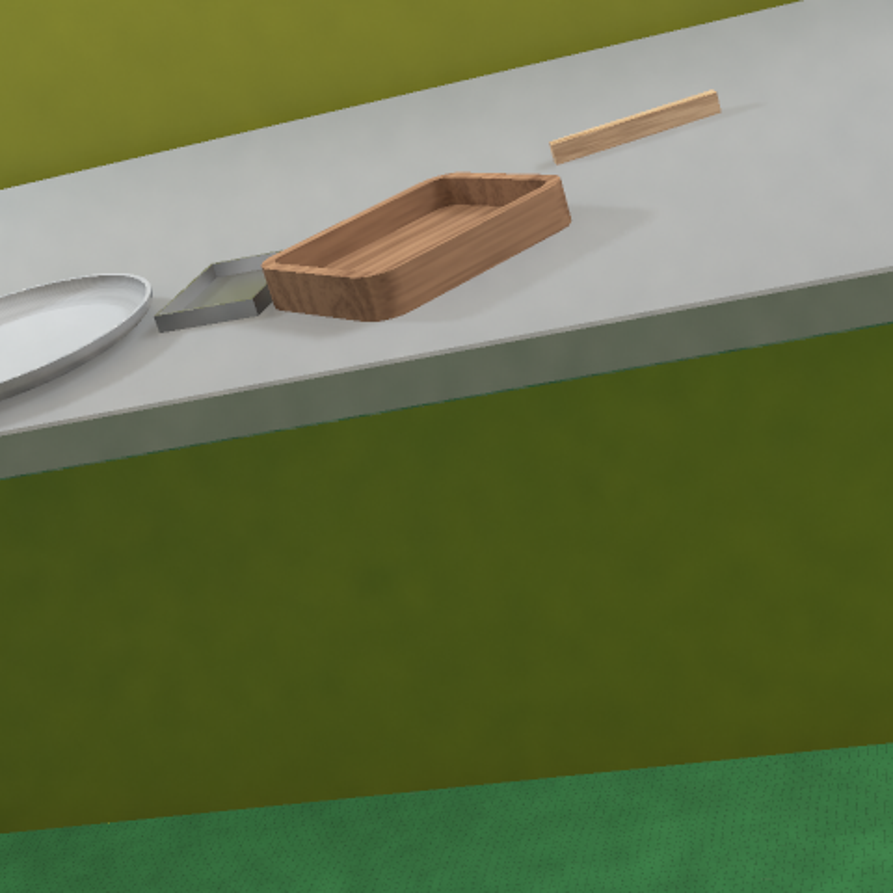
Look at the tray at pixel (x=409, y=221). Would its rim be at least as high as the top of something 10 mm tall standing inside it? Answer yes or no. Yes.
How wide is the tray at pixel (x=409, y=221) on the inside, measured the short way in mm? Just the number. 111
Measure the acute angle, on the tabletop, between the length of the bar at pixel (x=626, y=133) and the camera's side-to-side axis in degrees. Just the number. 9
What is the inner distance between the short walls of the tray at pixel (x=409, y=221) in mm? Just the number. 144
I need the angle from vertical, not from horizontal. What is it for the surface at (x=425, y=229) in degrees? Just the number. 90
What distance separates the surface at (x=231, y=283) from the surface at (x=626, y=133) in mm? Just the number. 288
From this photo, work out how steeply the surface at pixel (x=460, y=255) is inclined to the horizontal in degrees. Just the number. 90
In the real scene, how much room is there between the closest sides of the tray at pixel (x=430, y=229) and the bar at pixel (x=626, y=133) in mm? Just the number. 84
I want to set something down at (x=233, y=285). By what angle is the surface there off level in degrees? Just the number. 0
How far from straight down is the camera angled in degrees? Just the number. 69
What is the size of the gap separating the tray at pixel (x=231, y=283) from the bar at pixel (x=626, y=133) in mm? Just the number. 185
